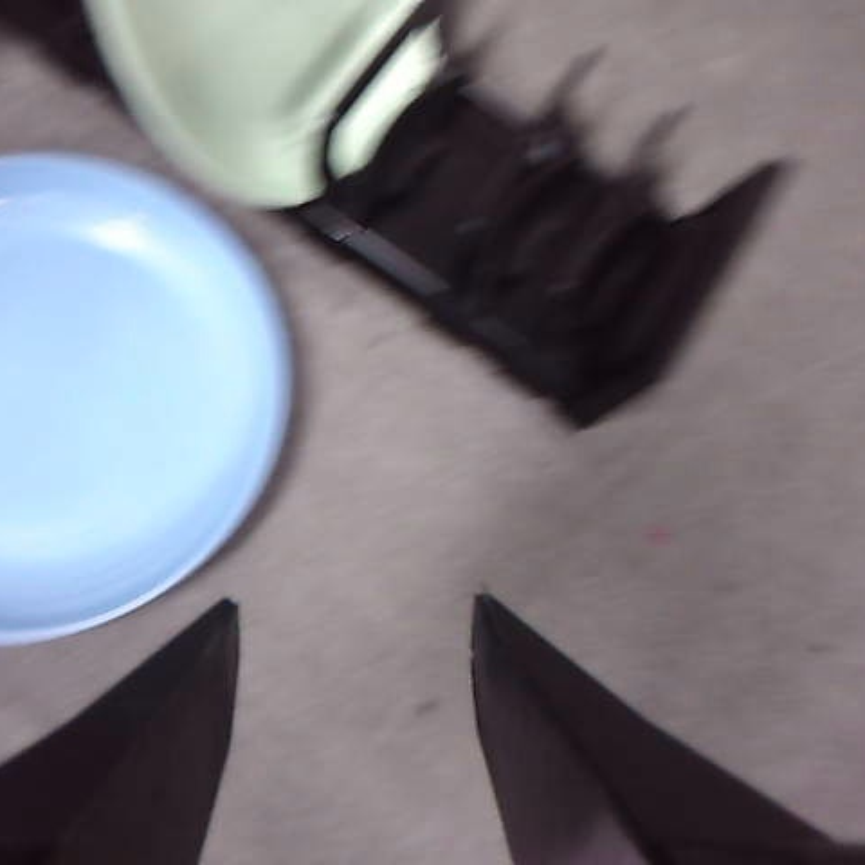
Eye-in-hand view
If the end effector should aim straight at the rack located at x=537, y=271, what in-plane move is needed? Roughly is fine. Tell me briefly. -> Translate 0.09 m to the right and 0.00 m up.
what move, relative to the hand itself, reaches the green plate located at x=249, y=81
Roughly is fine. Reply in plain English. -> 0.05 m to the left, 0.08 m up and 0.28 m forward to reach the green plate located at x=249, y=81.
What's the z-distance of the blue plate located at x=22, y=388 from the camera? Roughly is fine. Tell me briefly. -> 0.35 m, roughly.
Identify whether the blue plate located at x=22, y=388 is left or right of the gripper in the image. Tell me briefly. -> The answer is left.
